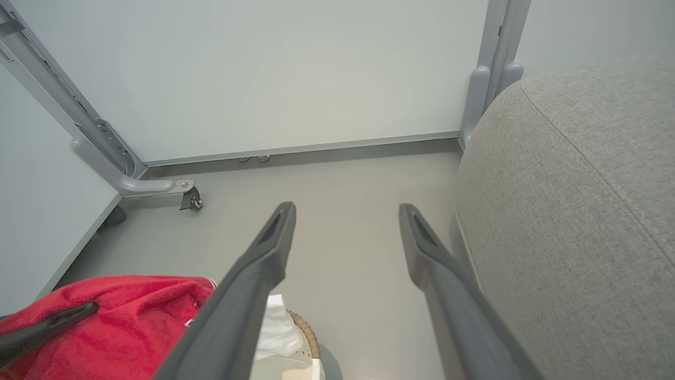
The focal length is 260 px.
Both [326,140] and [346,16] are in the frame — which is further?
[326,140]

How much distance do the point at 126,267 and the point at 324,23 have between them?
2.493 ft

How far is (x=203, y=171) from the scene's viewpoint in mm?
888

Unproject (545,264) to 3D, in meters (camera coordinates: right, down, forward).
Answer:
(0.180, 0.049, 0.218)

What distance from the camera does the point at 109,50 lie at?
57.1 cm

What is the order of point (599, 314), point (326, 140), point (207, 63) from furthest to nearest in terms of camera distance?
point (326, 140)
point (207, 63)
point (599, 314)

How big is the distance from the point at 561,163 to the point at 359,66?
0.473 metres

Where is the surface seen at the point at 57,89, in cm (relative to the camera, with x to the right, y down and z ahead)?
(-70.9, -30.0, 60.2)

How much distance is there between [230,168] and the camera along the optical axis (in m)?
0.875

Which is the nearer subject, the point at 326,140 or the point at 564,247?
the point at 564,247

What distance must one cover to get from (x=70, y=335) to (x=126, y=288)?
0.162 feet

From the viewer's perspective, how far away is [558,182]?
0.222m

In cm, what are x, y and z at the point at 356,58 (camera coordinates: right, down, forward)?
(3.8, -33.0, 56.1)

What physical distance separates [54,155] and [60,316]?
2.013ft

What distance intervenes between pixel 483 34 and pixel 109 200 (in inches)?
39.61

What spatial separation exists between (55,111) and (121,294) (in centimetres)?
66.8

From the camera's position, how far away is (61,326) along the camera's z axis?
0.188 meters

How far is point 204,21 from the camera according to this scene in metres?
0.521

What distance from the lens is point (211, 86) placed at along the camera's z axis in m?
0.628

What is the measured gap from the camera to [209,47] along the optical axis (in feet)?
1.836

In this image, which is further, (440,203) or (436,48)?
(440,203)

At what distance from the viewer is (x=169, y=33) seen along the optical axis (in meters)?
0.541

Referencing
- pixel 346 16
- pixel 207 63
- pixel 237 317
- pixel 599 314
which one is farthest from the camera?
pixel 207 63
